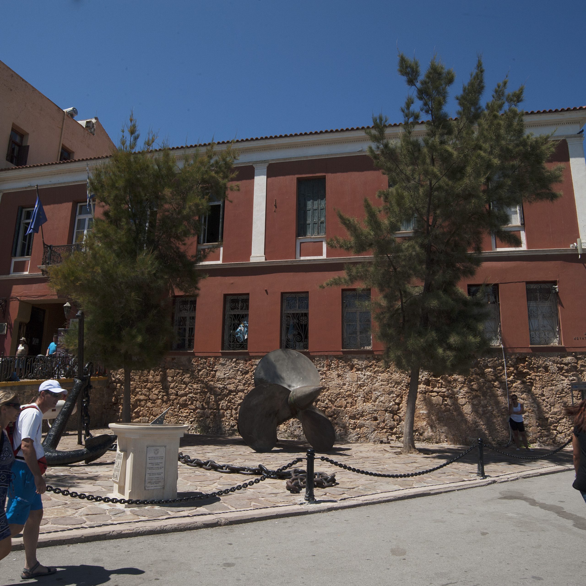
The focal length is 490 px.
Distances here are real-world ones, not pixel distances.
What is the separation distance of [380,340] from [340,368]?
212 centimetres

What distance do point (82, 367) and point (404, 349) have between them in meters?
6.67

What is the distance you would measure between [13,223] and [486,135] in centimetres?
1464

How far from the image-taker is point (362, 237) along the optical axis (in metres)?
10.7

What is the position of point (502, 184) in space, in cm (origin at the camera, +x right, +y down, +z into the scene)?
(437, -227, 1030)

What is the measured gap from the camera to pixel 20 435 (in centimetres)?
355

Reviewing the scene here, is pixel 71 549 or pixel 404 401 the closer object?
pixel 71 549

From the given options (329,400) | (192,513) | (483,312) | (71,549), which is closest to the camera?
(71,549)

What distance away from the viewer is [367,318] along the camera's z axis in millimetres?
12891

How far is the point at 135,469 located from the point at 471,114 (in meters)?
9.82

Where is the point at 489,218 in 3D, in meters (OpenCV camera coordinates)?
(4.17, -1.57, 10.47)

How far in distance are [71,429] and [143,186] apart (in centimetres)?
685

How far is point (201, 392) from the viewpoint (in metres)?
13.6

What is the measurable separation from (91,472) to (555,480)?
7.52 metres

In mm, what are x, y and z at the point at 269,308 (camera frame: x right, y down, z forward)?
(-625, 426, 13383)

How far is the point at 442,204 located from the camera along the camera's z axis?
1042cm

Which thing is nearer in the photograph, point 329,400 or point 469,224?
point 469,224

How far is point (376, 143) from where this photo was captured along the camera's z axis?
11.3 metres

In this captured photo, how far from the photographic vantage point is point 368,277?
35.6 ft

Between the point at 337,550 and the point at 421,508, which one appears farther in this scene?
the point at 421,508

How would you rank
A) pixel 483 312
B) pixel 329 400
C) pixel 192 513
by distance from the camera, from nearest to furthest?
pixel 192 513, pixel 483 312, pixel 329 400

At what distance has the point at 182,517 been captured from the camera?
5148 mm

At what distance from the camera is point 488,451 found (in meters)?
11.0
